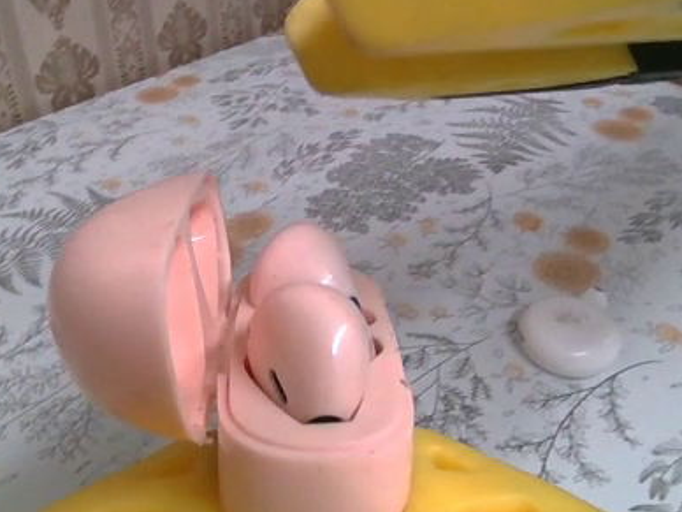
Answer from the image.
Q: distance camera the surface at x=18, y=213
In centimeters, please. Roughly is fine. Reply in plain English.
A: The depth is 46 centimeters.
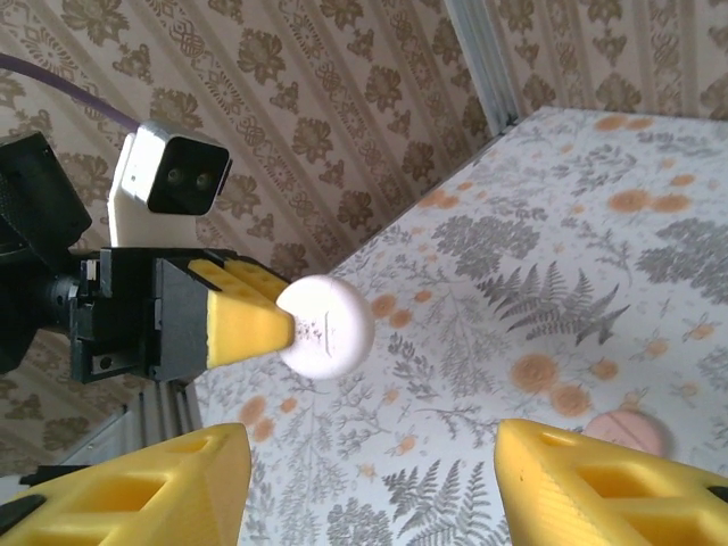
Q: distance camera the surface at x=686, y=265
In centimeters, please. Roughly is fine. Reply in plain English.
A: The depth is 40 centimeters.
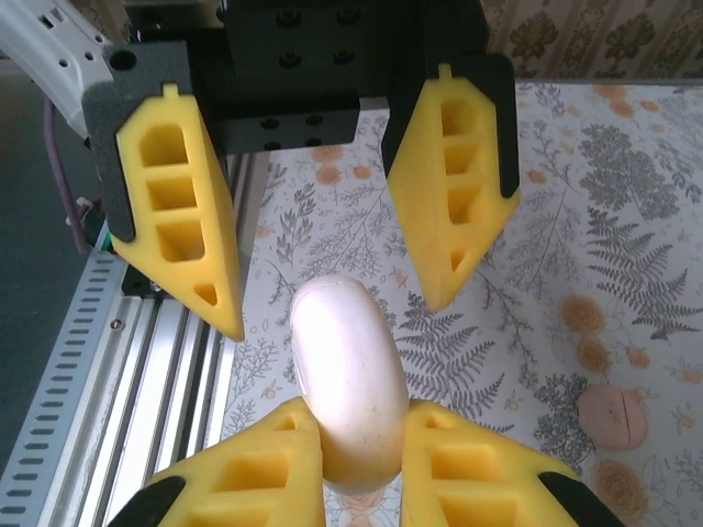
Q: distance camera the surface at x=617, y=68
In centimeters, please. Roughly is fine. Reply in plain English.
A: The depth is 66 centimeters.
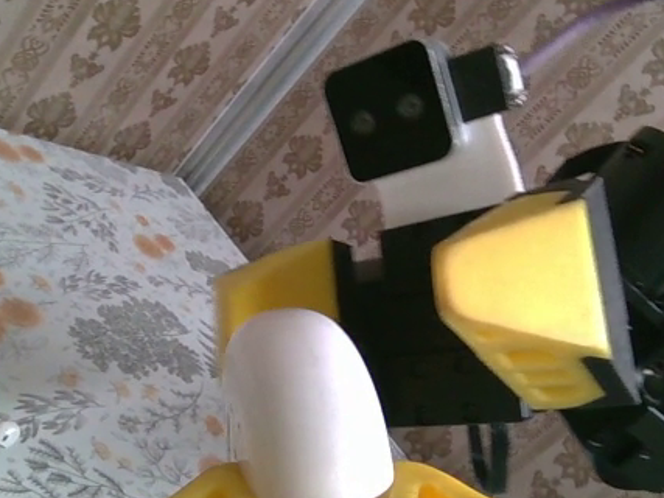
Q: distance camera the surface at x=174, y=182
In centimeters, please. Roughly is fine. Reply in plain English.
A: The depth is 91 centimeters.
